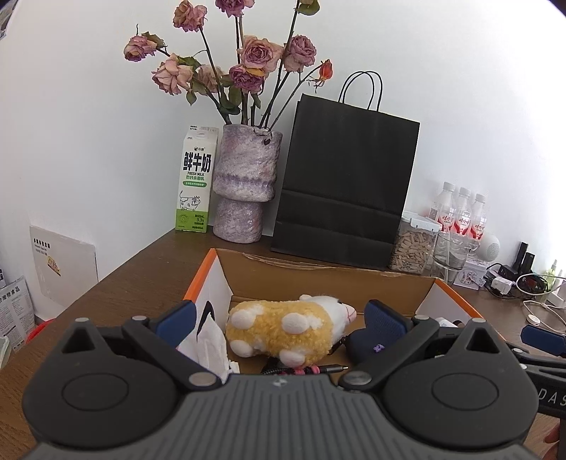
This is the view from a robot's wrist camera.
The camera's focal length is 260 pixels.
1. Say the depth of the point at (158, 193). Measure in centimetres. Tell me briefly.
The point at (158, 193) lies at roughly 63.9 cm from the camera.
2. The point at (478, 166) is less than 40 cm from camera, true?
no
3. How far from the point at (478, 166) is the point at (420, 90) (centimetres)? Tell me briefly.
The Euclidean distance from the point at (420, 90) to the point at (478, 166) measures 26.4 cm.
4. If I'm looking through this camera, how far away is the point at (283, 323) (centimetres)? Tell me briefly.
The depth of the point at (283, 323) is 21.0 cm.
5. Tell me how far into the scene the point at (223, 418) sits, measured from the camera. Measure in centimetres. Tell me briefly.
The point at (223, 418) is at a depth of 4.5 cm.
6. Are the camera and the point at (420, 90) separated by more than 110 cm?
no
